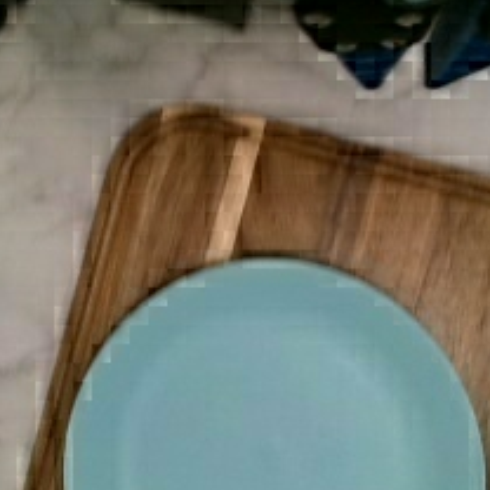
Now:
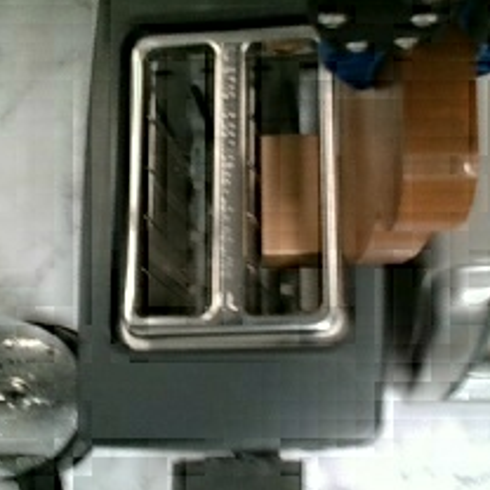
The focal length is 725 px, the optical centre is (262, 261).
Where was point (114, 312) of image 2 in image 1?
out of view
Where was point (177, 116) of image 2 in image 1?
out of view
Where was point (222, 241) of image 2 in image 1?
out of view
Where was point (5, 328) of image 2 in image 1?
out of view
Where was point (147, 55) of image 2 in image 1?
out of view
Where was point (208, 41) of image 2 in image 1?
out of view
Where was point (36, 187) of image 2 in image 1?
out of view
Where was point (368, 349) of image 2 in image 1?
out of view
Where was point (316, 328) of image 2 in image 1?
out of view
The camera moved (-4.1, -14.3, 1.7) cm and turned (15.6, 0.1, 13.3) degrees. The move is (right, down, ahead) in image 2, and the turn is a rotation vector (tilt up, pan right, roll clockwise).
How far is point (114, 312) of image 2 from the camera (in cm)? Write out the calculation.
Same point in image 1: out of view, so can't triangulate
Depth ≈ 31.5 cm
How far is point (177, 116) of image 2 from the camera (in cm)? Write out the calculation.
Same point in image 1: out of view, so can't triangulate
Depth ≈ 39.5 cm
